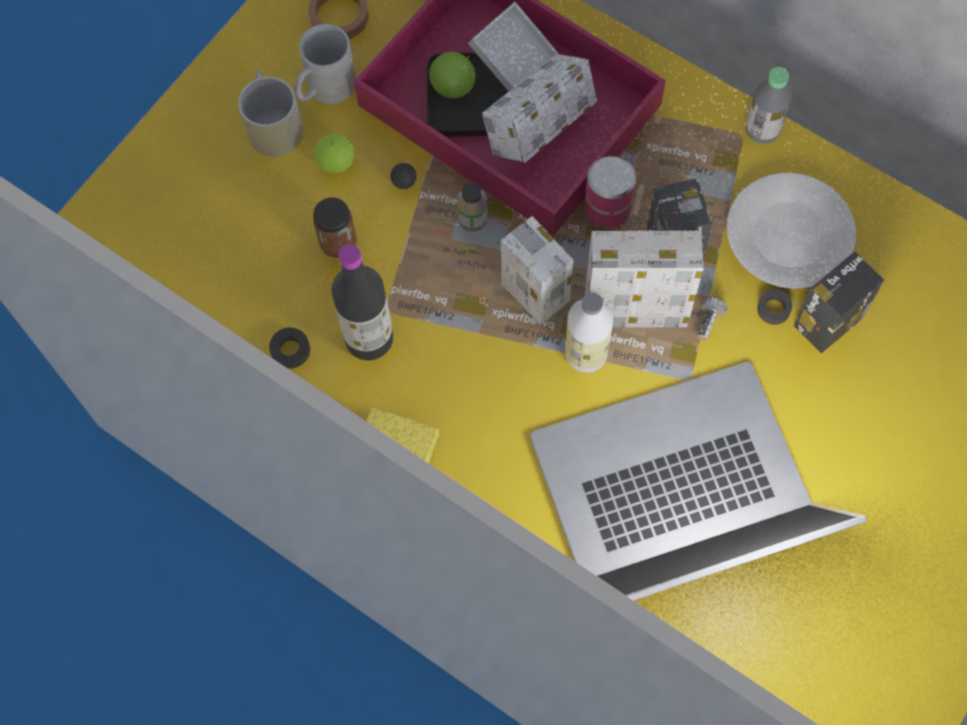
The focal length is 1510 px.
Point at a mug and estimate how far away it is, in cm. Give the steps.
Position in the image: (326, 77)
Endpoints: (323, 101), (331, 25)
Size in the image = sqrt((331 - 323)**2 + (101 - 25)**2) = 76 px
Real size ~ 12.6 cm
Depth = focal length * real size / size in the image = 1510 * 12.6 / 76 = 250.3 cm
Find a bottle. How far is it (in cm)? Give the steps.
Position in the image: (588, 333)
Endpoints: (566, 330), (610, 334)
Size in the image = sqrt((610 - 566)**2 + (334 - 330)**2) = 44 px
Real size ~ 6.3 cm
Depth = focal length * real size / size in the image = 1510 * 6.3 / 44 = 216.2 cm
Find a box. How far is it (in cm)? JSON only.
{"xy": [535, 270], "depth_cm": 220.5}
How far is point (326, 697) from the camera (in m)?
2.830
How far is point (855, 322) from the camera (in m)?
2.311
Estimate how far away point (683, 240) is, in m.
2.154
